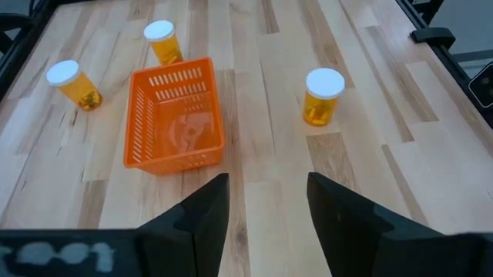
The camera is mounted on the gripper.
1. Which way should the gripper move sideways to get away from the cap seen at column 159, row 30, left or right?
right
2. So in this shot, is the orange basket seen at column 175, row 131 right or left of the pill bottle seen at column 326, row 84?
left
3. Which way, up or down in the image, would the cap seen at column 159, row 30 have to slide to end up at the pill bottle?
down
